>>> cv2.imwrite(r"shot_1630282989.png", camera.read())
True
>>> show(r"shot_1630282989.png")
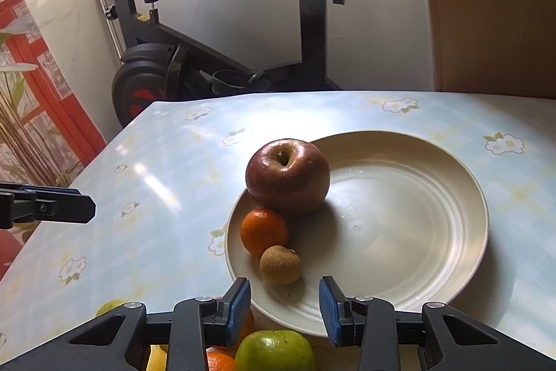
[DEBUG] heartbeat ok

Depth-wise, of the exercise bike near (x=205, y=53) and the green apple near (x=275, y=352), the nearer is the green apple.
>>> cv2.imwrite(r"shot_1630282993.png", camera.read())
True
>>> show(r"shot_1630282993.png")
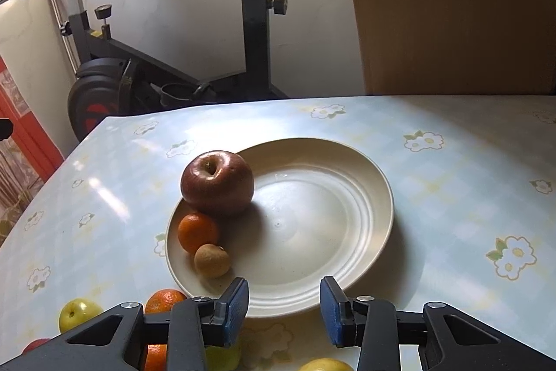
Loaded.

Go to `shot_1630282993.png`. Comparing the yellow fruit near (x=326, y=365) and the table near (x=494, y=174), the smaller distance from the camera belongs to the yellow fruit.
